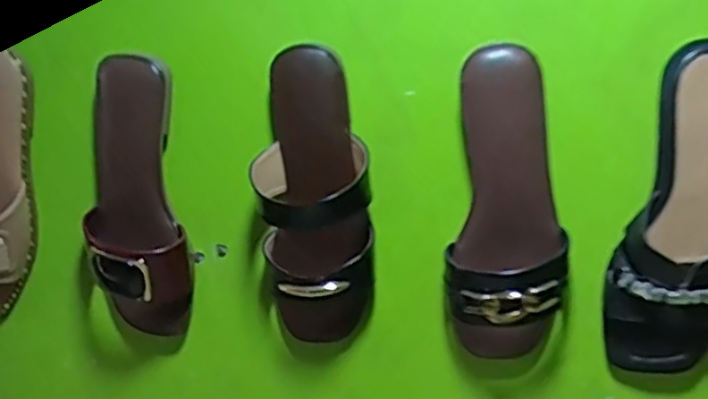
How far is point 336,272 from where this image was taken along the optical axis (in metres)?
0.545

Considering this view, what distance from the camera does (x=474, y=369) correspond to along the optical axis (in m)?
0.595

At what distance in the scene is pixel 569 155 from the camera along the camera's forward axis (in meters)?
0.522

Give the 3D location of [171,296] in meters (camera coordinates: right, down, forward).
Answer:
(-0.155, 0.082, 0.603)

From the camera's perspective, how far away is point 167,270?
566 mm

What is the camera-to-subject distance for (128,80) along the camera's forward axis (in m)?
0.526

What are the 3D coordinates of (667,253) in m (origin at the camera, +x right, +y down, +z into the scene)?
(0.226, 0.039, 0.514)

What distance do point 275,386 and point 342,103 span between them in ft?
0.870

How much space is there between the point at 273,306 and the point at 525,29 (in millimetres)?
293

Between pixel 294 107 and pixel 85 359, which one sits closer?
pixel 294 107

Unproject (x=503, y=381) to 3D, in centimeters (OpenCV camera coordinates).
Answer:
(12.5, 15.2, 59.6)

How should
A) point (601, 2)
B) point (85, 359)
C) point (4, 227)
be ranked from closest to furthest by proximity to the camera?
point (601, 2) → point (4, 227) → point (85, 359)

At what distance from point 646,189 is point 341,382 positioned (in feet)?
0.981

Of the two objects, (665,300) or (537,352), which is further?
(537,352)

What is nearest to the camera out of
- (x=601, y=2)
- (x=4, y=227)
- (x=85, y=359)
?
(x=601, y=2)

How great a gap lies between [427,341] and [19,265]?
0.352 meters

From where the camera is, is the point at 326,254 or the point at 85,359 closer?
the point at 326,254

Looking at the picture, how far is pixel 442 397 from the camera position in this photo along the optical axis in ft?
2.015

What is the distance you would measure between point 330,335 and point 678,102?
32.1cm

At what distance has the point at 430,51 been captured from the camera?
0.525m

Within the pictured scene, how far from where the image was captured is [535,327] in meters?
0.576

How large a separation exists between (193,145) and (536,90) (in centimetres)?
27.3

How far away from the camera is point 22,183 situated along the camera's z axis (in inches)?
21.68
